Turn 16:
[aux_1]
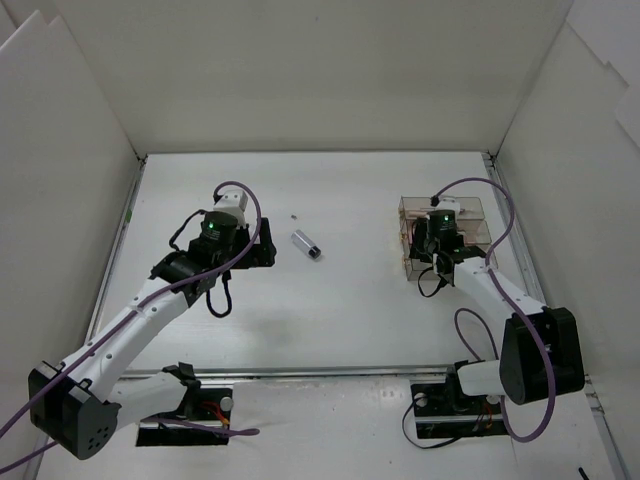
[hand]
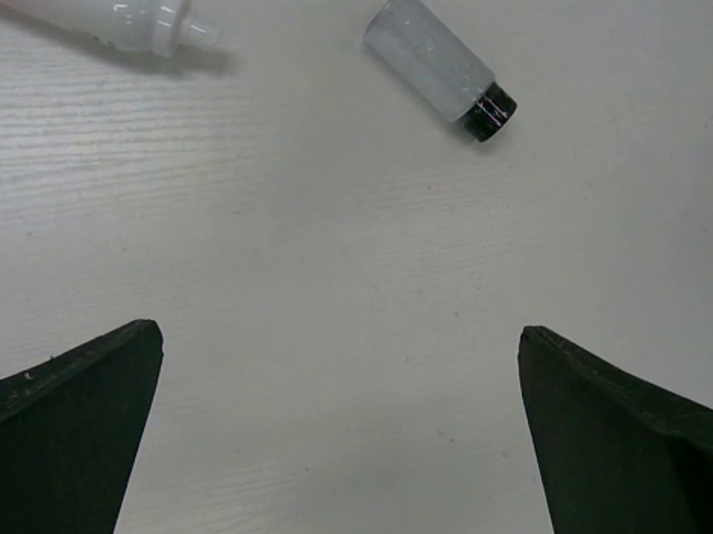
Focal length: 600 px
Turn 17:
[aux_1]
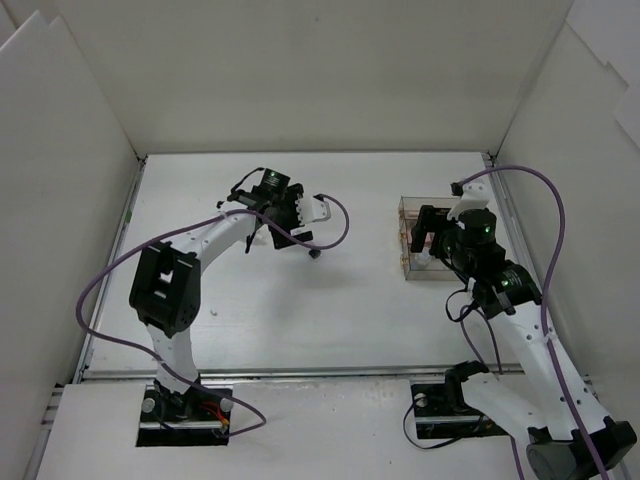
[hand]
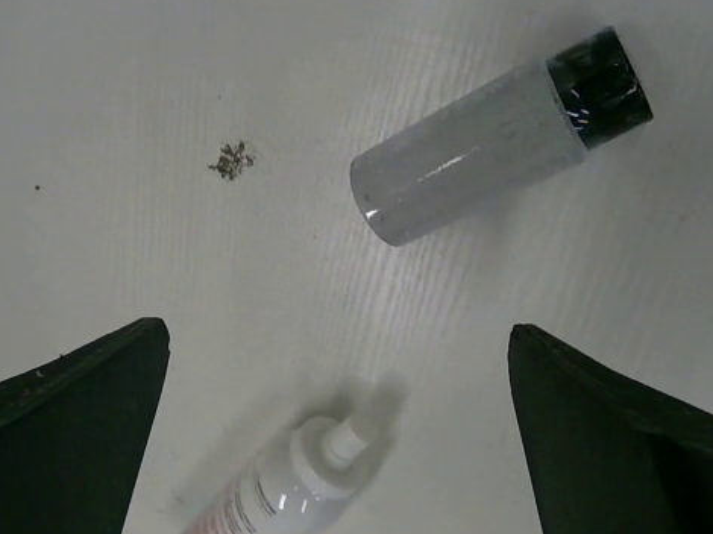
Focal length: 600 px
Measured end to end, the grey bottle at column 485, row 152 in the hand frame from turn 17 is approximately 8.9 cm.
